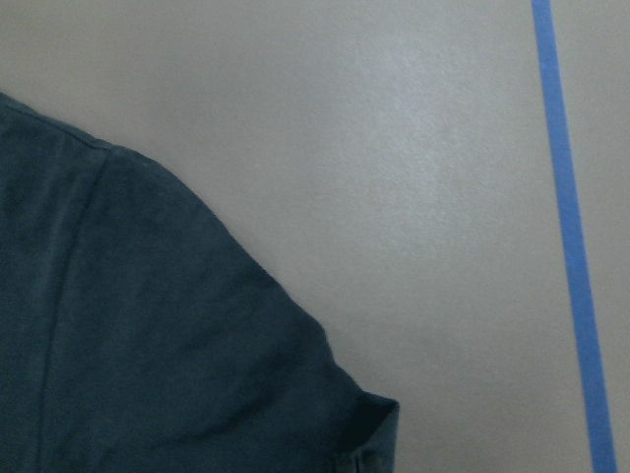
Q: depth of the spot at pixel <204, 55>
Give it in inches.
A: 10.0 inches
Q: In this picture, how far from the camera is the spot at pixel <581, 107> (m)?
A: 0.233 metres
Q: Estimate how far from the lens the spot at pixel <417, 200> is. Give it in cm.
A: 22.3 centimetres
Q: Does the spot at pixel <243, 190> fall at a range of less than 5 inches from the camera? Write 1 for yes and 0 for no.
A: 0
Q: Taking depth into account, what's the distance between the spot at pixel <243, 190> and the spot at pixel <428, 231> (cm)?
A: 9.3 centimetres
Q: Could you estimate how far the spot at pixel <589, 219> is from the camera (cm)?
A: 21.6 centimetres
